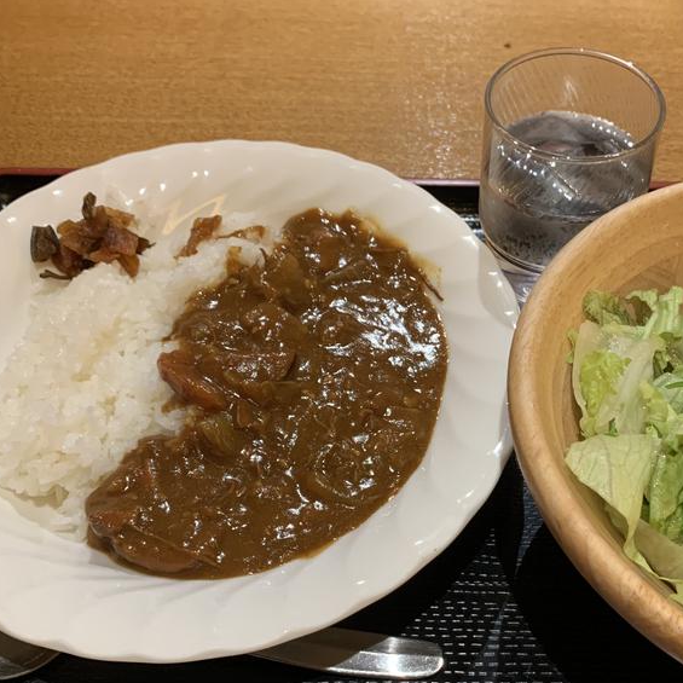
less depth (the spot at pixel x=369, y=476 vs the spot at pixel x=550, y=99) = spot at pixel x=369, y=476
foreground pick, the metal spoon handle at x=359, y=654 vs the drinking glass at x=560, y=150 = metal spoon handle
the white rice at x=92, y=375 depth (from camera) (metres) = 0.438
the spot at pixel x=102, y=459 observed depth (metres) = 0.415
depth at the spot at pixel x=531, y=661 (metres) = 0.380
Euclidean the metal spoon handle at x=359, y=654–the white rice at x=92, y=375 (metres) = 0.146
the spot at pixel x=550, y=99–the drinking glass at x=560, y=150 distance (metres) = 0.032
